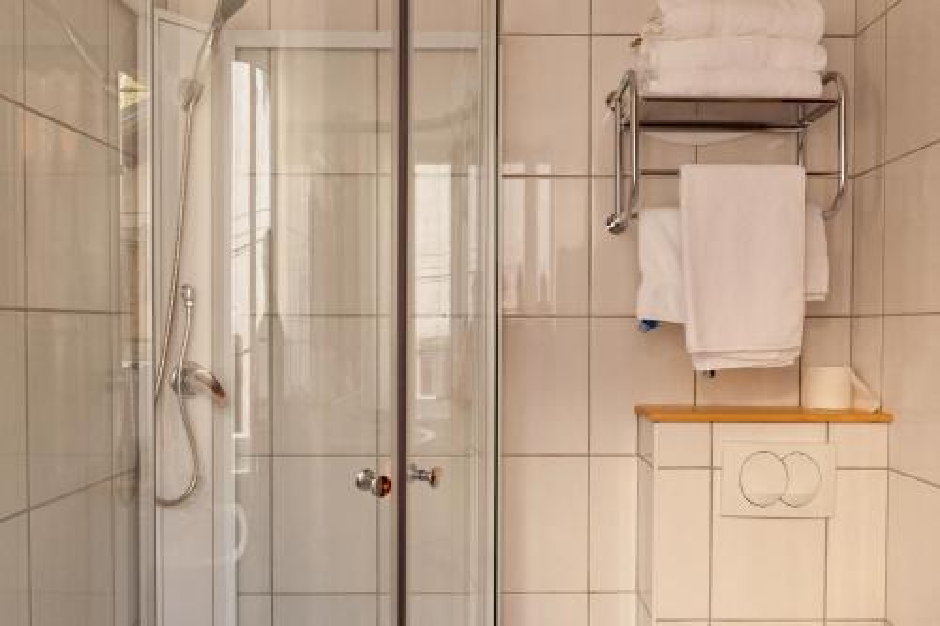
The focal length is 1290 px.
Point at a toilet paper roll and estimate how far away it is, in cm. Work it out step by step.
Pixel: (835, 390)
Opposite edges: (803, 382), (877, 401)
Apparent size = √((877 - 803)² + (401 - 382)²) = 76 px
True size ≈ 16.4 cm
Depth = focal length · true size / apparent size = 1290 · 16.4 / 76 = 278.4 cm
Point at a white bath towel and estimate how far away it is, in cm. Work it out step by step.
Pixel: (743, 264)
Opposite edges: (741, 166), (743, 367)
Apparent size = √((743 - 741)² + (367 - 166)²) = 201 px
True size ≈ 42.2 cm
Depth = focal length · true size / apparent size = 1290 · 42.2 / 201 = 270.8 cm
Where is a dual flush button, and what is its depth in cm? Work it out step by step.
Pixel: (777, 480)
Opposite edges: (722, 478), (833, 480)
Apparent size = √((833 - 722)² + (480 - 478)²) = 111 px
True size ≈ 23.3 cm
Depth = focal length · true size / apparent size = 1290 · 23.3 / 111 = 270.8 cm
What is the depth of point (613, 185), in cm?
288.4
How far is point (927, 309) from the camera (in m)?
2.577
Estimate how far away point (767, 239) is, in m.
2.712
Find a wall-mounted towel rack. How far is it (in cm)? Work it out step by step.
Pixel: (715, 121)
Opposite edges: (613, 141), (846, 117)
Apparent size = √((846 - 613)² + (141 - 117)²) = 234 px
True size ≈ 51.3 cm
Depth = focal length · true size / apparent size = 1290 · 51.3 / 234 = 282.8 cm
